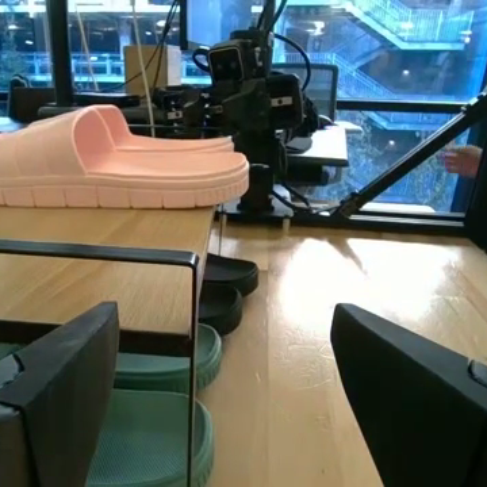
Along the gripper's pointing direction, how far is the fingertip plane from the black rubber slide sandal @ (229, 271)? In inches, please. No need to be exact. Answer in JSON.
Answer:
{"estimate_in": 14}
